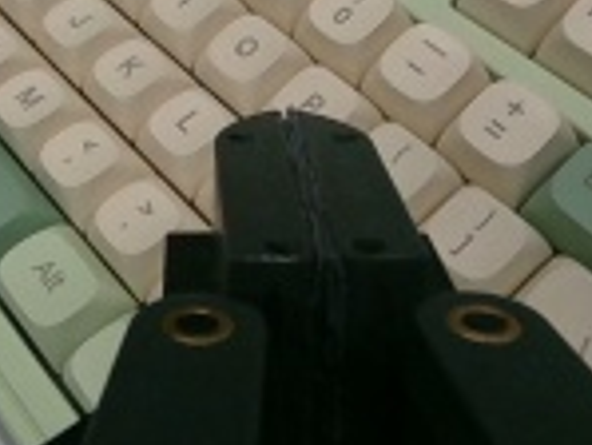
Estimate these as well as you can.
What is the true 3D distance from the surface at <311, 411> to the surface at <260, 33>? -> Approximately 10.4 centimeters.
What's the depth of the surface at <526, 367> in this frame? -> Approximately 6.6 centimeters.
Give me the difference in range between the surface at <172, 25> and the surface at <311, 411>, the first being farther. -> Approximately 9.4 centimeters.
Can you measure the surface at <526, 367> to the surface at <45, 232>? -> Approximately 10.7 centimeters.
